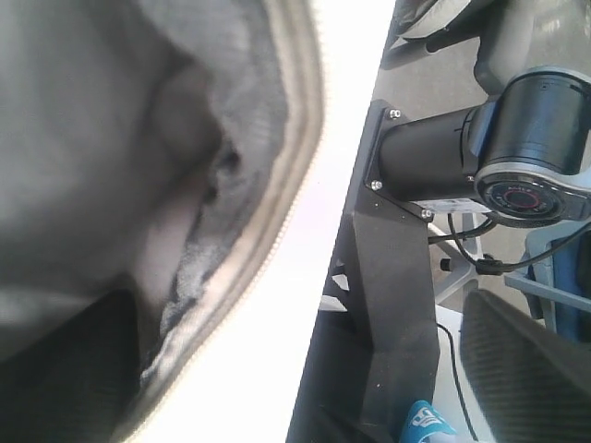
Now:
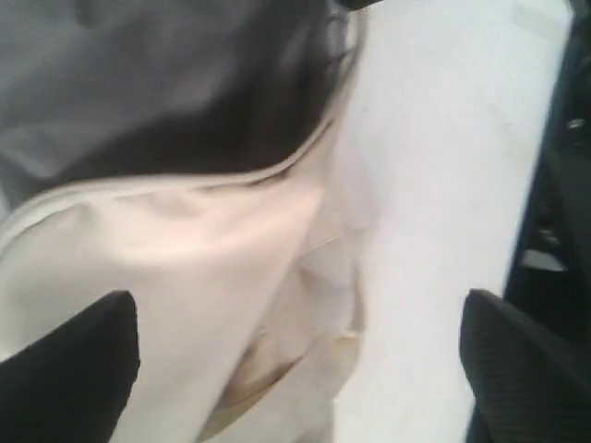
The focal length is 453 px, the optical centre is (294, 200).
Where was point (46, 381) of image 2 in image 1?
on the gripper
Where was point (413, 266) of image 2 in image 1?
[244, 340]
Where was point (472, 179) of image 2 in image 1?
[303, 238]
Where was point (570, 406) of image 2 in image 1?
on the gripper
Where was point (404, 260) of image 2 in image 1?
[234, 335]
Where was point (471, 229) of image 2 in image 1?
[302, 291]
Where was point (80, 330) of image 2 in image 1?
on the gripper
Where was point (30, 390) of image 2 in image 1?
on the gripper
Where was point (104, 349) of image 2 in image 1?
on the gripper
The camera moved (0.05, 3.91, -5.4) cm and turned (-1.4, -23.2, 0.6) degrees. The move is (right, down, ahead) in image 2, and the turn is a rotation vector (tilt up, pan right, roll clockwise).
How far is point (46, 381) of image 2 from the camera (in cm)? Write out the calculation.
In image 1: it moves with the camera, so can't triangulate
Estimated depth ≈ 7.8 cm
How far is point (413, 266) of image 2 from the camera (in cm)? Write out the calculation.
In image 1: (244, 340)
Lens distortion: small
With the camera's turn undone = (244, 340) rotated by (1.4, 23.2, -0.6) degrees = (433, 333)
Shift in y = 333 - 266 = 67 px
Pixels from centre = 333 - 200 = 133 px
Depth = (focal length × move down - pixels from centre × move ahead) / shift = (453 × 3.91 - 133 × (-5.4)) / 67 = (1771.23 - (-718.2)) / 67 = 2489.43 / 67 = 37.2 cm
